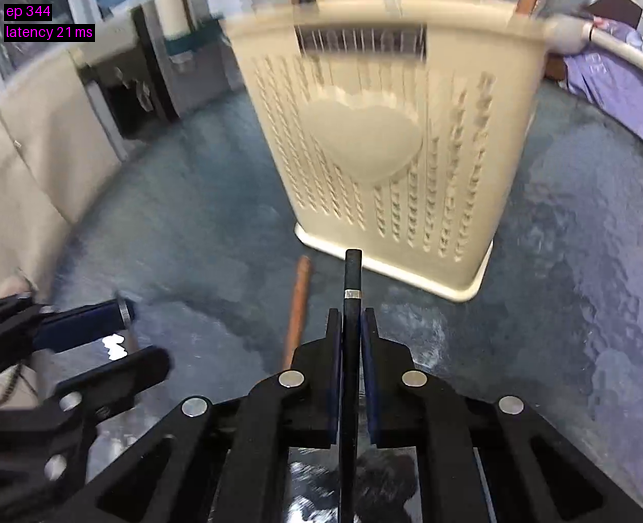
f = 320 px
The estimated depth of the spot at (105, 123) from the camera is 32 in.
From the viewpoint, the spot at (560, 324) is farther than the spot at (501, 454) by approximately 4 in.
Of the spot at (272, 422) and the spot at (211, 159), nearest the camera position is the spot at (272, 422).
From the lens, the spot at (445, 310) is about 7 in away.
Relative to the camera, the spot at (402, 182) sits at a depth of 5 in.
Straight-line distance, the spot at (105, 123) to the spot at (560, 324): 48 in.
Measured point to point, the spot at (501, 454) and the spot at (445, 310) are 5 in apart.
